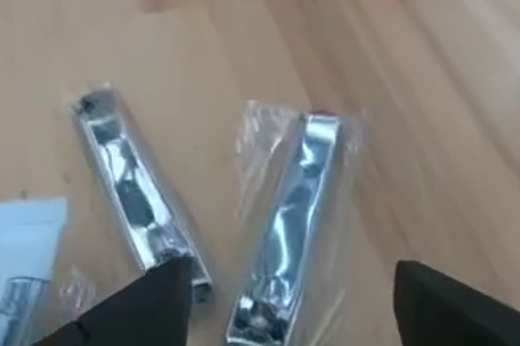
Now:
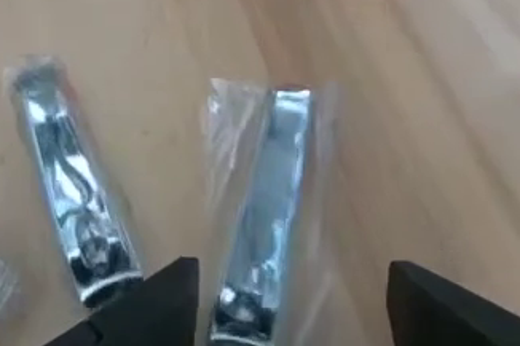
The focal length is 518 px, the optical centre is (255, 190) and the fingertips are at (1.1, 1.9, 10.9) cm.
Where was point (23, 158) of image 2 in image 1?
[89, 176]
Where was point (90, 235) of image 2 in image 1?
[163, 246]
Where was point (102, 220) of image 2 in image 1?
[172, 232]
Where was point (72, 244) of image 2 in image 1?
[147, 255]
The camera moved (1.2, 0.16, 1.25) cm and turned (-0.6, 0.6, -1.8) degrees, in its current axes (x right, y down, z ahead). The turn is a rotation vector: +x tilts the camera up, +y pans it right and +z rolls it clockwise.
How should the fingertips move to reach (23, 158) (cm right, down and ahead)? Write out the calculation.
In image 1: (89, 176)
Lens distortion: small
With the camera's turn undone = (89, 176) rotated by (0.6, -0.6, 1.8) degrees = (84, 165)
Shift in x = 84 - 23 = 61 px
Pixels from centre = 84 - 255 = -171 px
Depth = (focal length * move right - pixels from centre * move ahead) / shift = (518 * 1.2 - (-171) * 1.25) / 61 = (621.6 - (-213.75)) / 61 = 835.35 / 61 = 13.7 cm
Right of the camera = (x - centre x) * depth / focal length = (23 - 255) * 13.7 / 518 = -6.1 cm
Down from the camera = (y - centre y) * depth / focal length = (158 - 190) * 13.7 / 518 = -0.8 cm
Offset = (right, down, depth) - fingertips = (-6.1, -0.8, 13.7) - (1.1, 1.9, 10.9) = (-7.2, -2.7, 2.8) cm
Would the fingertips close on that exact spot? no
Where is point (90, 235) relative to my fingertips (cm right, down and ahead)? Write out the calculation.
In image 1: (163, 246)
Lens distortion: small
With the camera's turn undone = (163, 246) rotated by (0.6, -0.6, 1.8) degrees = (156, 238)
Shift in x = 156 - 90 = 66 px
Pixels from centre = 156 - 255 = -99 px
Depth = (focal length * move right - pixels from centre * move ahead) / shift = (518 * 1.2 - (-99) * 1.25) / 66 = (621.6 - (-123.75)) / 66 = 745.35 / 66 = 11.3 cm
Right of the camera = (x - centre x) * depth / focal length = (90 - 255) * 11.3 / 518 = -3.6 cm
Down from the camera = (y - centre y) * depth / focal length = (235 - 190) * 11.3 / 518 = 1.0 cm
Offset = (right, down, depth) - fingertips = (-3.6, 1.0, 11.3) - (1.1, 1.9, 10.9) = (-4.7, -0.9, 0.4) cm
Would the fingertips close on that exact spot? maybe
